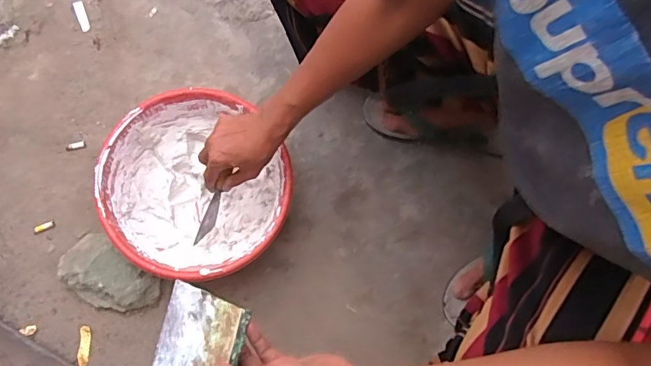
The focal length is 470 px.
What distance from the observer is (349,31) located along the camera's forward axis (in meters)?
0.46

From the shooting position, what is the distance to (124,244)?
0.59m

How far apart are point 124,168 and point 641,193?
601 mm

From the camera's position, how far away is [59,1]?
77.5 cm

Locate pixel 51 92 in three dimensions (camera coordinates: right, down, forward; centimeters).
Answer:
(-45.0, -14.8, 72.8)

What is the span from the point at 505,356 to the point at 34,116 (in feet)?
2.39

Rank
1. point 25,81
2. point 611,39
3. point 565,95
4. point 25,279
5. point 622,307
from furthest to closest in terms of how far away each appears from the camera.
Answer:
1. point 25,81
2. point 25,279
3. point 622,307
4. point 565,95
5. point 611,39

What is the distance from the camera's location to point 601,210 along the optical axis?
29.7cm

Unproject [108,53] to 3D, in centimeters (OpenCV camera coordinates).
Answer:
(-36.9, -21.9, 75.9)

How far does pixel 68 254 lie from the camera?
640mm

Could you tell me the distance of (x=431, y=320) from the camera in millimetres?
710

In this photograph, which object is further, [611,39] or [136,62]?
[136,62]

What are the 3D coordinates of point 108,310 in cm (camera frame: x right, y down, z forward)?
(-31.1, 18.1, 64.8)

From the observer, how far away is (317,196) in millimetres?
736

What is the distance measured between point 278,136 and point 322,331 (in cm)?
30.0

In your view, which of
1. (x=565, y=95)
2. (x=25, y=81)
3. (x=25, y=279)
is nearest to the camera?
(x=565, y=95)

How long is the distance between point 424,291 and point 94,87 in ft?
2.01

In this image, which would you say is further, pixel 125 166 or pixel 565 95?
pixel 125 166

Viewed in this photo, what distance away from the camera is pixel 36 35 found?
75.6cm

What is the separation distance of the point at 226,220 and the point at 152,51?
326 mm

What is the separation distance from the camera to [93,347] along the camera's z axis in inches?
25.02

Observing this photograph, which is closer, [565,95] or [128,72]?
[565,95]

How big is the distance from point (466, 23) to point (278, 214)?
1.051ft
